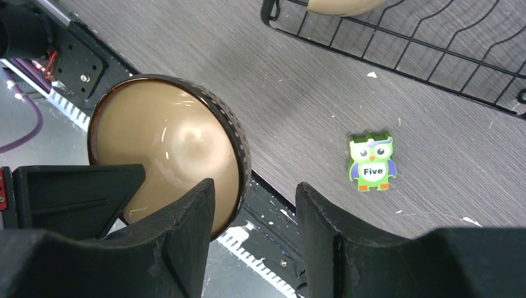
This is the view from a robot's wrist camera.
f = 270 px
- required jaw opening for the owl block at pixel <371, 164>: 4.8 centimetres
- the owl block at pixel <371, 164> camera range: 32.2 centimetres
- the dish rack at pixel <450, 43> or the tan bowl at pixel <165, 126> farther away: the dish rack
